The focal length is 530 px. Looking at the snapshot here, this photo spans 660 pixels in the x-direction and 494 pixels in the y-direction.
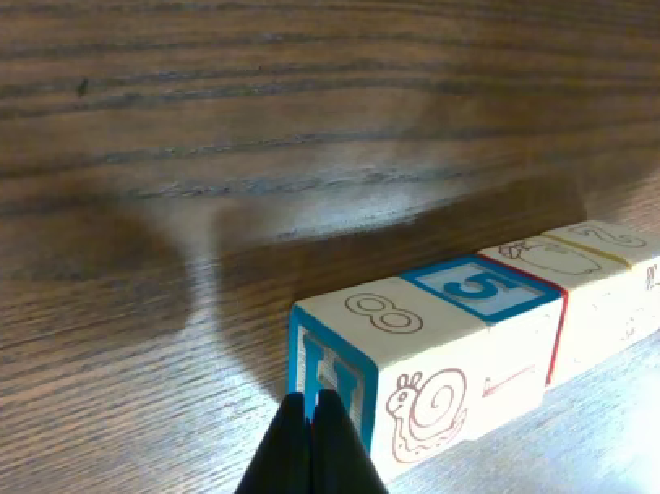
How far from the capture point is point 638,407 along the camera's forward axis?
27.6 centimetres

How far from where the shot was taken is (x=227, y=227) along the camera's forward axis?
0.10 meters

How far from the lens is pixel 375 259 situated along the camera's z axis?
0.427 feet

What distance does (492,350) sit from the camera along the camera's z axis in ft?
0.38

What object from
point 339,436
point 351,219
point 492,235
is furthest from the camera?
point 492,235

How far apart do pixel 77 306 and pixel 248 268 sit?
3.4cm

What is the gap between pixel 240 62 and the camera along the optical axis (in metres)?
0.09

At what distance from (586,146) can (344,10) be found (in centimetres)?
10.5

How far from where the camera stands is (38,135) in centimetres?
7.9

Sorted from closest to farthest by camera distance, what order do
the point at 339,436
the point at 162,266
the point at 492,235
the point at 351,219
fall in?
the point at 339,436
the point at 162,266
the point at 351,219
the point at 492,235

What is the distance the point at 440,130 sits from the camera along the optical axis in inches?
5.09

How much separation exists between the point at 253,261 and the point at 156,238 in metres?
0.02

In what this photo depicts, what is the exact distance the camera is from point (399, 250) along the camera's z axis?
0.13 meters

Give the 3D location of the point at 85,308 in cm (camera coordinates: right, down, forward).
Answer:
(-4.3, 1.1, 9.2)

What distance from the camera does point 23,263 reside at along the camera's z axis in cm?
8.3

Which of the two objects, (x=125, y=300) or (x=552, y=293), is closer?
(x=125, y=300)

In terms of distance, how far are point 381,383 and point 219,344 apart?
1.41 inches

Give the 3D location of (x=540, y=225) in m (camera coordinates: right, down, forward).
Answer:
(0.067, -0.007, 0.169)

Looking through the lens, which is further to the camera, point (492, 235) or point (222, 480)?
point (492, 235)

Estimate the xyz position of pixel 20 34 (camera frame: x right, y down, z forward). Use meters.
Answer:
(-0.045, -0.031, 0.073)

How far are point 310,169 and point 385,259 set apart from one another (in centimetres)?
3.4
